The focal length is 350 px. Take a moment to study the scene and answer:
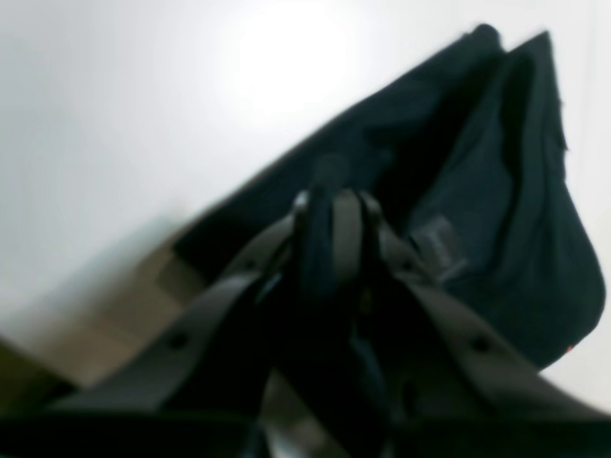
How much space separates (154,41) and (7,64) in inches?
1.87

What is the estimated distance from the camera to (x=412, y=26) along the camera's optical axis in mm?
185

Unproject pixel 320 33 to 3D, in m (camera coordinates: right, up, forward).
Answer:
(0.007, 0.092, 0.164)

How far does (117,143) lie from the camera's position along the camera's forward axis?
13.6 centimetres

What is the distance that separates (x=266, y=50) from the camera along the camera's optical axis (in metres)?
0.154

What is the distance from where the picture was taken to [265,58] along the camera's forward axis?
0.505ft

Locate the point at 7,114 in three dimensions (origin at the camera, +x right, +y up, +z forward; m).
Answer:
(-0.100, 0.038, 0.122)

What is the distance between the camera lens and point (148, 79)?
0.137 metres

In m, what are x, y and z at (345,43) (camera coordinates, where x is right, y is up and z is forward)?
(0.020, 0.091, 0.169)

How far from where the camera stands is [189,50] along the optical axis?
14.1cm

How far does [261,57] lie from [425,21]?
0.101 meters

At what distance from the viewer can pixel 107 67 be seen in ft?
0.431

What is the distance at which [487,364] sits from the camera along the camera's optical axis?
0.191 feet

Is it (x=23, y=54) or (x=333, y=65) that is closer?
(x=23, y=54)

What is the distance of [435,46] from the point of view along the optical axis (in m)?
0.189

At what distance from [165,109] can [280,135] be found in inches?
1.91

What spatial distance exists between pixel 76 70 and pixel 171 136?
0.037 metres

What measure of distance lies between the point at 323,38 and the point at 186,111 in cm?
7.3

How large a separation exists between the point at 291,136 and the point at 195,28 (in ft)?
0.185
